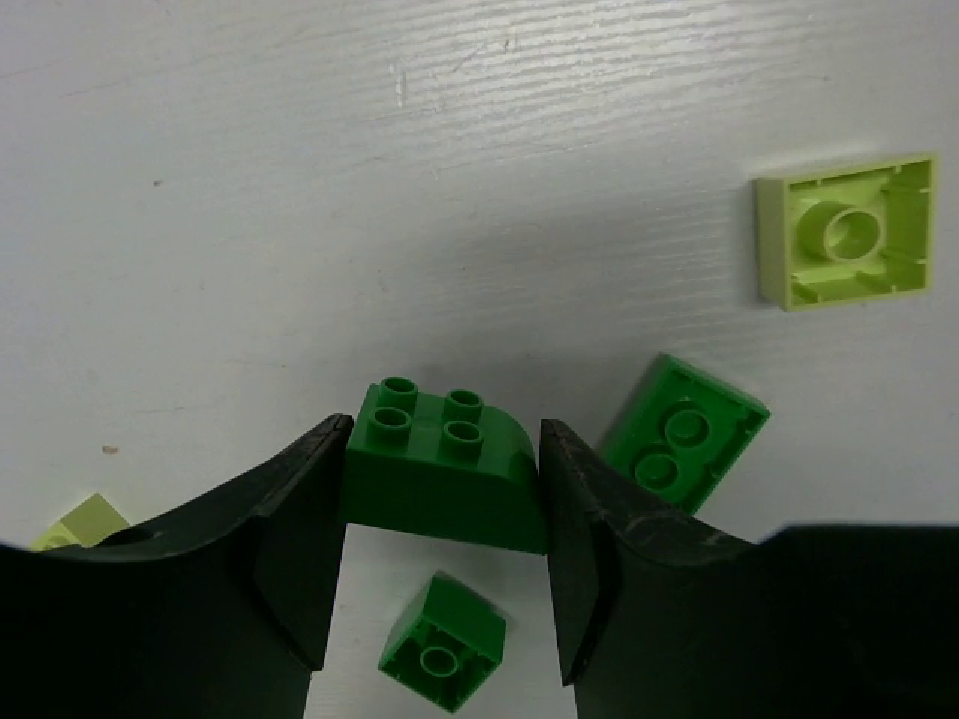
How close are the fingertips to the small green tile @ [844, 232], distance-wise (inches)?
4.3 in.

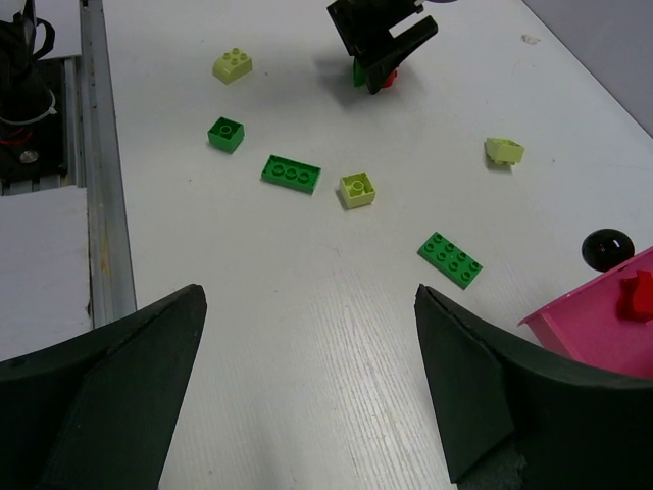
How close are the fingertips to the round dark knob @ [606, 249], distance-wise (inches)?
9.1 in.

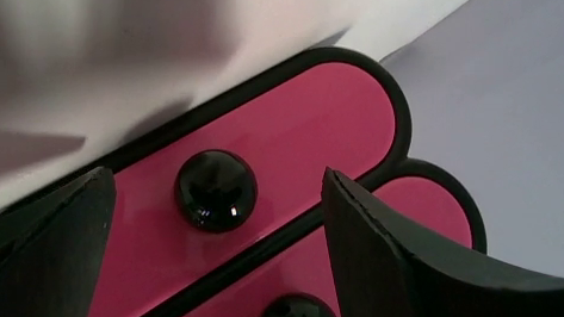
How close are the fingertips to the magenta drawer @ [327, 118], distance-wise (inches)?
2.7 in.

